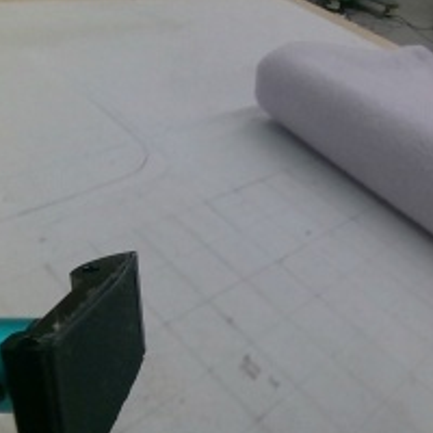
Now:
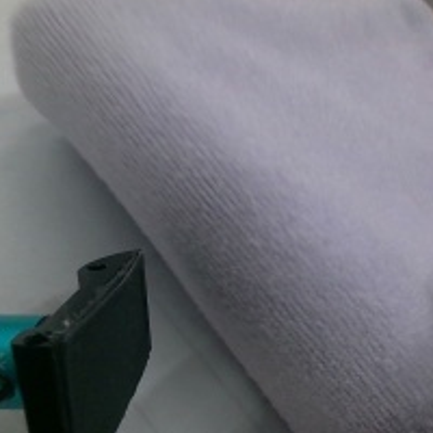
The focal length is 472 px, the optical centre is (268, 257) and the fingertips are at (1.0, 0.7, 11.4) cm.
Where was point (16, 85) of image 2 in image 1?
[255, 101]
